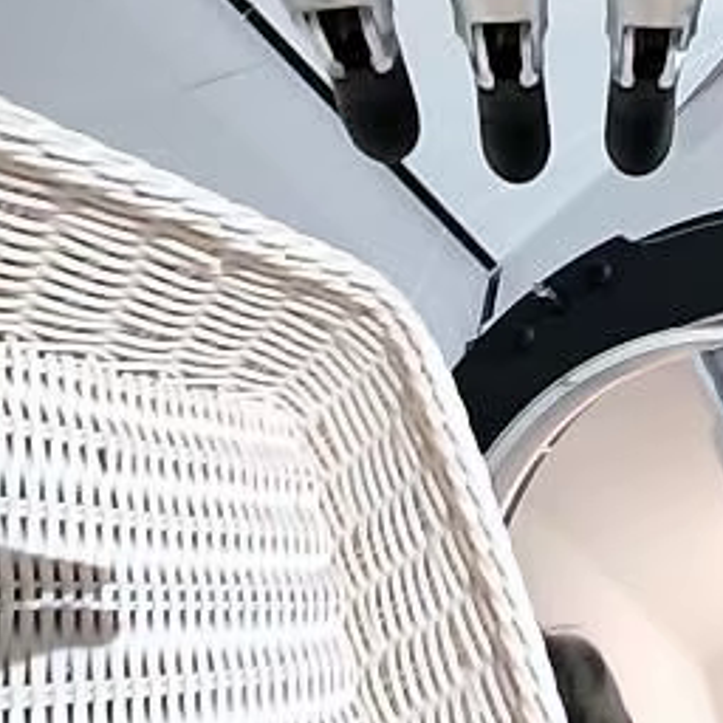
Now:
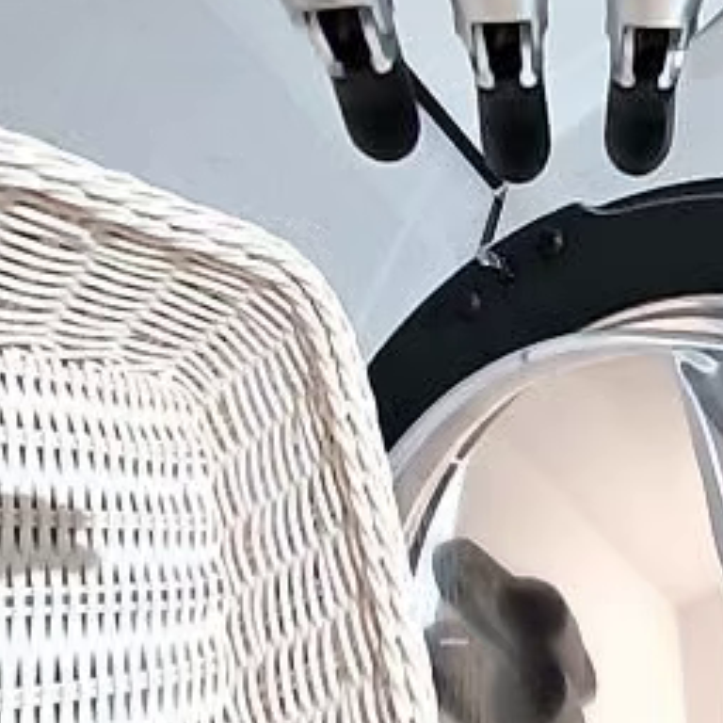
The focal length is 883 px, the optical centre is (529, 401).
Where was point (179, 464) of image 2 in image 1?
[288, 474]
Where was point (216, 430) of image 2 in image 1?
[317, 451]
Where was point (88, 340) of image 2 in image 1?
[206, 368]
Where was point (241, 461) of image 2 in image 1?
[343, 477]
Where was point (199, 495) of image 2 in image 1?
[306, 509]
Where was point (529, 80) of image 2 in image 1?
on the gripper
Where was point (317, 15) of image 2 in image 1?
on the gripper
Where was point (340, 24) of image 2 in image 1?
on the gripper
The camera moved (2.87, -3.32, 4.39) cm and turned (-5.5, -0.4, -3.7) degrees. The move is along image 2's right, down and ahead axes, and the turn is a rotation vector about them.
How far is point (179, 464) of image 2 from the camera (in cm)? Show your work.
Match in image 1: (288, 474)
Lens distortion: small
Without the rotation = (288, 474) rotated by (5.5, 0.4, 3.7) degrees = (294, 374)
Parallax in x = 294 - 179 = 115 px
Pixels from centre = 294 - 529 = -235 px
Depth = (focal length * move right - pixels from centre * move ahead) / parallax = (883 * 2.87 - (-235) * 4.39) / 115 = (2534.21 - (-1031.65)) / 115 = 3565.86 / 115 = 31.0 cm
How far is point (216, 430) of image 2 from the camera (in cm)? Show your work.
Match in image 1: (317, 451)
Lens distortion: small
Without the rotation = (317, 451) rotated by (5.5, 0.4, 3.7) degrees = (323, 353)
Parallax in x = 323 - 216 = 107 px
Pixels from centre = 323 - 529 = -206 px
Depth = (focal length * move right - pixels from centre * move ahead) / parallax = (883 * 2.87 - (-206) * 4.39) / 107 = (2534.21 - (-904.34)) / 107 = 3438.55 / 107 = 32.1 cm
